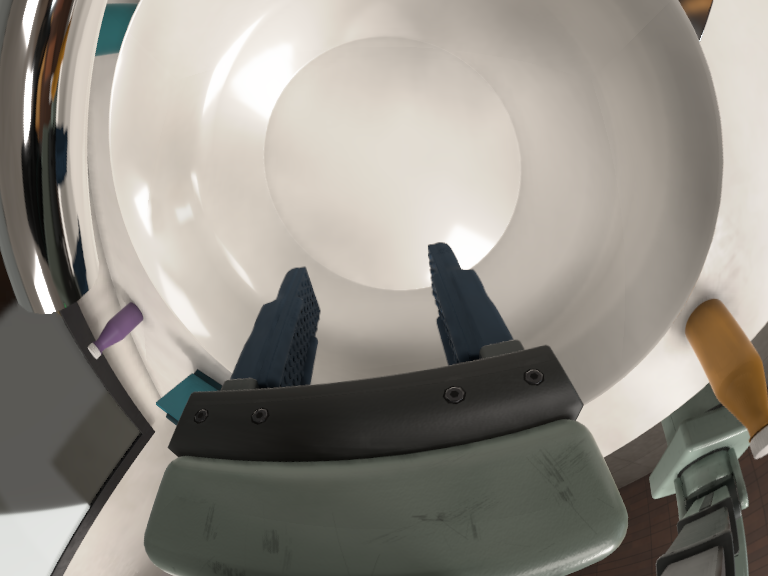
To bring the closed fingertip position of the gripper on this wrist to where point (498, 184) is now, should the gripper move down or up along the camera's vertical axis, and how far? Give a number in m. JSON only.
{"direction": "up", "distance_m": 0.079}

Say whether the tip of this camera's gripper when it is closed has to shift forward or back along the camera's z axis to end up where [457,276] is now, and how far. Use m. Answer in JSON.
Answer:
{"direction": "back", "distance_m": 0.039}

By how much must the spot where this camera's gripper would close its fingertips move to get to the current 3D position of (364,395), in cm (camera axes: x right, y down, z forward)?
(0.2, 2.8, -9.0)

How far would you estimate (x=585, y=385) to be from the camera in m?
0.182

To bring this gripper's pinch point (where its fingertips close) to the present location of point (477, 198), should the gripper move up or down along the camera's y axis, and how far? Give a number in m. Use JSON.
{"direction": "up", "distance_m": 0.069}

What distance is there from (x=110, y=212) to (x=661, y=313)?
29.76 inches

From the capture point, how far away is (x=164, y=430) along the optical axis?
101.4cm

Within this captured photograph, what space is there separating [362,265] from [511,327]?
0.156 m

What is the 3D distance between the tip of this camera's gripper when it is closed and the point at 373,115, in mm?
151

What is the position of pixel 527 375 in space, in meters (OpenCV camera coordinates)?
(0.031, 0.019, 0.059)

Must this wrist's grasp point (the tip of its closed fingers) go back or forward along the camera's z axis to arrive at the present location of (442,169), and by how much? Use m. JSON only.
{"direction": "forward", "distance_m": 0.079}

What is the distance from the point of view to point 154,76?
15.8cm

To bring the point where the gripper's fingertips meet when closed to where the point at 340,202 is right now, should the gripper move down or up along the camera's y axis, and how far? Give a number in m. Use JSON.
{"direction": "up", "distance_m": 0.074}

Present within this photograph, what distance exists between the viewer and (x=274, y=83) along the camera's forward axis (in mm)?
217

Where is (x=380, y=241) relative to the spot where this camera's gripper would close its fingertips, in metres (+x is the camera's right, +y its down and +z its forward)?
(0.003, -0.039, 0.132)

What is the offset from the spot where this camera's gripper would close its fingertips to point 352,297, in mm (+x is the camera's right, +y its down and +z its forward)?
(-27, 14, 171)

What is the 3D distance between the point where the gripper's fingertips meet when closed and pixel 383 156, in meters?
0.136

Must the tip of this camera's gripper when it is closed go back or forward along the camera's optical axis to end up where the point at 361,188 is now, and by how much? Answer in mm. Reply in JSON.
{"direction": "forward", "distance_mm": 108}

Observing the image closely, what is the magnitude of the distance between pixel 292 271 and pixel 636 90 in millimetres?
216

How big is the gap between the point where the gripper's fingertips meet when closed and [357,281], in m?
0.168
